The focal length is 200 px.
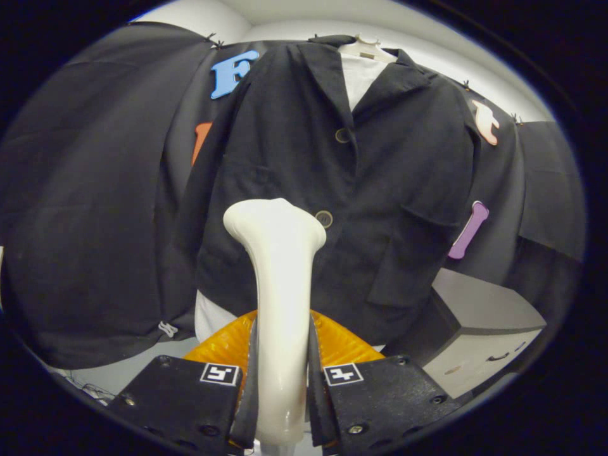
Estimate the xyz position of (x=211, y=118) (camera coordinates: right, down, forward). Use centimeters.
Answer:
(-39.7, -56.5, 71.4)

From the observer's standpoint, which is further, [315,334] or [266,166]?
[266,166]

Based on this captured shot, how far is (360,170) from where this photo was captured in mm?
240

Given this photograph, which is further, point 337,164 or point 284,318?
point 337,164

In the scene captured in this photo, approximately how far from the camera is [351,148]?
0.772ft

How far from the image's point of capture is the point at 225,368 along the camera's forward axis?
5.8cm

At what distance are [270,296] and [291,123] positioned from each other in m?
0.25

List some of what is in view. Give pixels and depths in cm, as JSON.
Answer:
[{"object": "black jacket", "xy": [382, 190], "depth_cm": 23.9}, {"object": "white garment steamer", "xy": [278, 297], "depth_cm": 11.2}]

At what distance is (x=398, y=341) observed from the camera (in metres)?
0.27

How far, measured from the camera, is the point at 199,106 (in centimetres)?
68.2

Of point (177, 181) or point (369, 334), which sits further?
point (177, 181)

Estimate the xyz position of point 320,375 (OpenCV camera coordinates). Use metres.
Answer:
(0.009, 0.071, 0.063)

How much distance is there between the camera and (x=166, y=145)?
0.70 meters

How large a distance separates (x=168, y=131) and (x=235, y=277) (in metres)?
0.90

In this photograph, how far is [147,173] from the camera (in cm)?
66.5

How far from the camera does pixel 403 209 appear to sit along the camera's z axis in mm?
239

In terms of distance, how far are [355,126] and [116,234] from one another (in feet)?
3.24

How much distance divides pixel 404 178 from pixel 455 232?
109 millimetres
